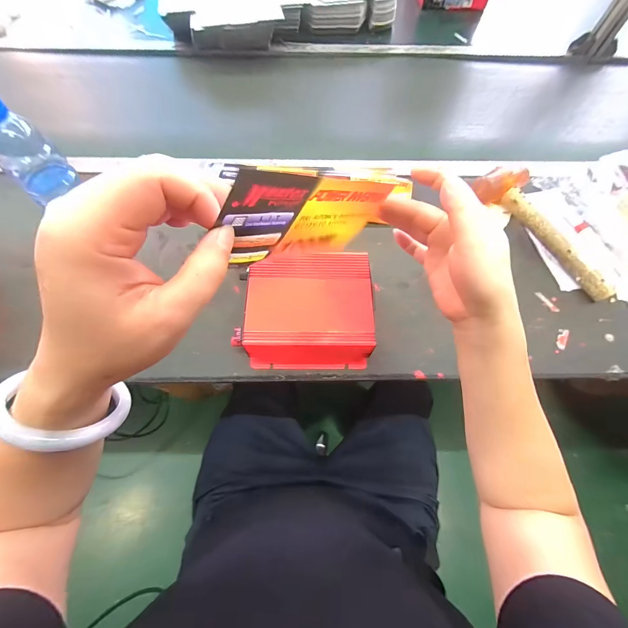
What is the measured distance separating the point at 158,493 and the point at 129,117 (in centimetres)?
117.2

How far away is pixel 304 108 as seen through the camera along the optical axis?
3.209 ft

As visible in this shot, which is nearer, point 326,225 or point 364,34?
point 326,225

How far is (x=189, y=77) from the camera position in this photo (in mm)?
816

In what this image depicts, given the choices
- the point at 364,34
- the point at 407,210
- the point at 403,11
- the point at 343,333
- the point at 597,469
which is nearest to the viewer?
the point at 407,210

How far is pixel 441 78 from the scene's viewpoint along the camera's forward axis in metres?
0.907

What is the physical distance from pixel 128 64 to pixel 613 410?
1839 millimetres

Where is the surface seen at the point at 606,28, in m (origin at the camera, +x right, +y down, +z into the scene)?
(0.683, -0.667, 0.691)

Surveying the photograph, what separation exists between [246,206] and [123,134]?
1055mm

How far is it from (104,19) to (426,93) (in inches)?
37.53

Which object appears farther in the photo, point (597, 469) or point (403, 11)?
point (597, 469)

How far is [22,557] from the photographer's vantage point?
0.679ft

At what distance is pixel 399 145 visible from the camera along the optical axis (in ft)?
3.577

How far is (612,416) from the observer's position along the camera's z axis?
103.2 cm

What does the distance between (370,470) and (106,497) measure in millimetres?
837

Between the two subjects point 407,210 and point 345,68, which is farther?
point 345,68

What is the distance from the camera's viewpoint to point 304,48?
2.467 ft

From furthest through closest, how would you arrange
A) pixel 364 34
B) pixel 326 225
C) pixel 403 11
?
pixel 403 11 → pixel 364 34 → pixel 326 225

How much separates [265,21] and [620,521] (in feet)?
6.085

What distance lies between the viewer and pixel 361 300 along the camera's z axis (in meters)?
0.404

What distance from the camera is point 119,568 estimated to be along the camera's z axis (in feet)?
2.753

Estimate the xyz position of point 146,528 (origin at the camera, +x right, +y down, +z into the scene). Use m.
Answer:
(-0.518, 0.664, 0.916)

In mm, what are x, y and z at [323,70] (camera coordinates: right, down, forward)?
(29, -745, 903)
